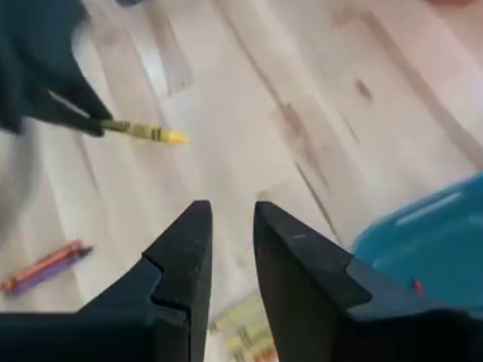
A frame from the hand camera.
[request] in gripper frame, up/down to the teal bin seen at (423, 245)?
[reply] 121 mm down
[request] would 83 mm of forward travel leave the gripper short of the teal bin seen at (423, 245)
(Y/N)
[reply] Y
[request] Should the TCP slide left or right to align with the teal bin seen at (423, 245)?
[reply] Right
